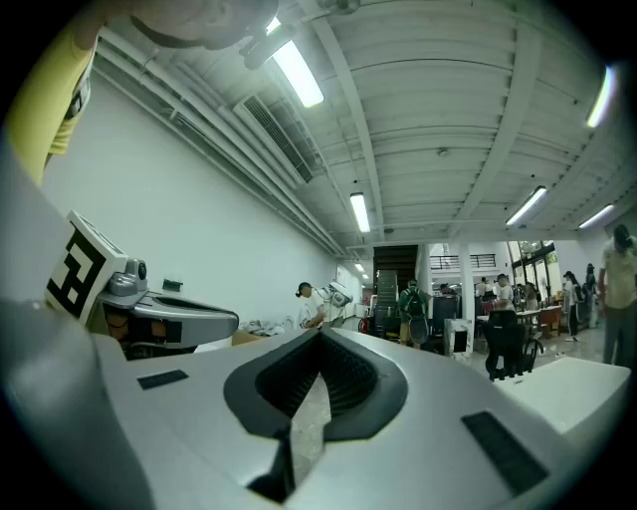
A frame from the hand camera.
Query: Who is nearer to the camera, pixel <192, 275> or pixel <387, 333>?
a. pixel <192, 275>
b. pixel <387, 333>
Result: a
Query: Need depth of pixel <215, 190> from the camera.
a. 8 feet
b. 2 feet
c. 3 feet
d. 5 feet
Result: d
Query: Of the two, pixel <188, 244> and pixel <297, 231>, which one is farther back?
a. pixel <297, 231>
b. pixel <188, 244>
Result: a
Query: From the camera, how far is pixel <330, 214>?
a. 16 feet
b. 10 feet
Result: b
